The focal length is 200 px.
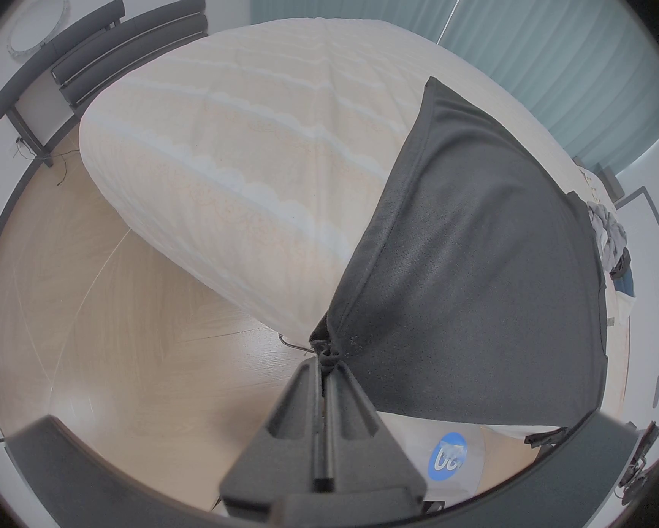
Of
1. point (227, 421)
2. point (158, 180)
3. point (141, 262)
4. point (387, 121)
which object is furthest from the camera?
point (141, 262)

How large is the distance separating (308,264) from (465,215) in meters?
0.139

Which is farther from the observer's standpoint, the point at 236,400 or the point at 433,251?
the point at 236,400

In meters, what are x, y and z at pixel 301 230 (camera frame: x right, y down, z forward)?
(-0.017, -0.021, 0.123)

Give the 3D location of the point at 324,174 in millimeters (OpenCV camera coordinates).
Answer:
(-3, -65, 137)

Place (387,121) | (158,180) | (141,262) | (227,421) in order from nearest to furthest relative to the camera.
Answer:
(158,180), (387,121), (227,421), (141,262)

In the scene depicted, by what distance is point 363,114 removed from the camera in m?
0.173

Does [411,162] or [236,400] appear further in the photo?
[236,400]

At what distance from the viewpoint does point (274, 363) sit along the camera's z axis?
1.549 ft

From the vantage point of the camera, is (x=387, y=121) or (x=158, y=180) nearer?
(x=158, y=180)

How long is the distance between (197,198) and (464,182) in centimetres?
23.1

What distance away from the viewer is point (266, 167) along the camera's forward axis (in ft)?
0.428

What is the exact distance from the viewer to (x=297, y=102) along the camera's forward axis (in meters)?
0.160

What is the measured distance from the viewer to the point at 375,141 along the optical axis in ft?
0.531

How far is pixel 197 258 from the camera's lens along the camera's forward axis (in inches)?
5.85

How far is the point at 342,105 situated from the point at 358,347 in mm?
225

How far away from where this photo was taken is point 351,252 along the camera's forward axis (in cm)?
12.5

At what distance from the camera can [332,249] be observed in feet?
0.406

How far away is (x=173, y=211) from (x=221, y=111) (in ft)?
0.348

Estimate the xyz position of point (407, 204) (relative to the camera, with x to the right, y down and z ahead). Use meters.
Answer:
(0.059, -0.044, 0.140)

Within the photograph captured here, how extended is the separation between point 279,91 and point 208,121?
3.27 inches

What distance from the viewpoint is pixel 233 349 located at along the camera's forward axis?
1.507 ft

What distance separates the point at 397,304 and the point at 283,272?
0.079m
